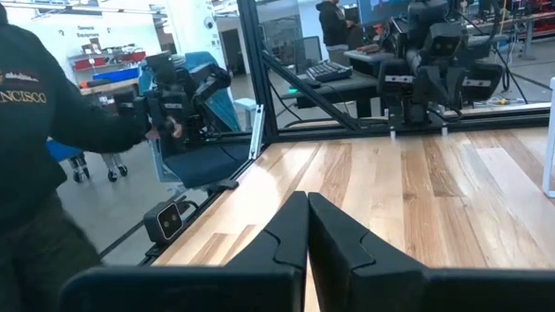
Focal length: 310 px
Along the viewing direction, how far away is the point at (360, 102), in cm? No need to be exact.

Roughly 114 centimetres

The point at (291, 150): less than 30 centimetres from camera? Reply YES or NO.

NO

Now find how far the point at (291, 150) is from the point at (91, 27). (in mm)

Roughly 4533 millimetres

